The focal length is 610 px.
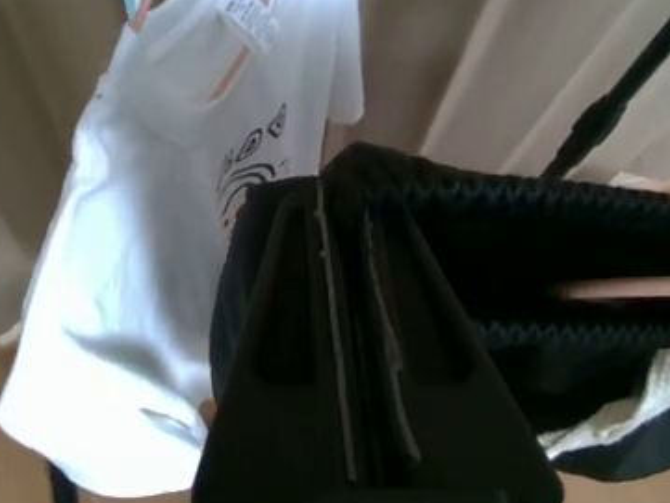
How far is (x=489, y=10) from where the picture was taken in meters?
0.75

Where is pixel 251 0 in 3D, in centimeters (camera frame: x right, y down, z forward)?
(-5.0, -14.9, 34.9)

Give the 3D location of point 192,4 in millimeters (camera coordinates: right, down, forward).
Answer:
(-71, -122, 288)

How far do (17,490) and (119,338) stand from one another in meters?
1.03

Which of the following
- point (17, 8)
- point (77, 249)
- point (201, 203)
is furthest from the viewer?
point (17, 8)

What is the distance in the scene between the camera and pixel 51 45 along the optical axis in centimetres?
60.7

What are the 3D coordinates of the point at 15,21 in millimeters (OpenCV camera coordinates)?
(-318, -229, 567)

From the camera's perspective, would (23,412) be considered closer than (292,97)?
Yes

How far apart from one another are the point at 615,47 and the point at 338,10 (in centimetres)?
53.0

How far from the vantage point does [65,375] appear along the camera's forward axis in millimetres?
290

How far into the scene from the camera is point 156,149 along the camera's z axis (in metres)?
0.30

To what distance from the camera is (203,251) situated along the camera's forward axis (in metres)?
0.43

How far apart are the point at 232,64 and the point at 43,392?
0.21 meters

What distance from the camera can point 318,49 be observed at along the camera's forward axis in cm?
58.1

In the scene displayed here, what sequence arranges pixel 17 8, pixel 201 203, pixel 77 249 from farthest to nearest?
pixel 17 8 > pixel 201 203 > pixel 77 249

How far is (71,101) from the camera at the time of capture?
0.69 m

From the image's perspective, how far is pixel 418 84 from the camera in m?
0.89

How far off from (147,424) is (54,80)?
433mm

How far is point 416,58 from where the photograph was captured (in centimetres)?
83.8

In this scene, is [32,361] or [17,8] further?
[17,8]

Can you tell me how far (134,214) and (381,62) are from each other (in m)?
0.63

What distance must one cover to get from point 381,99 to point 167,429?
0.63 meters

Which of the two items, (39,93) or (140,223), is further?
(39,93)
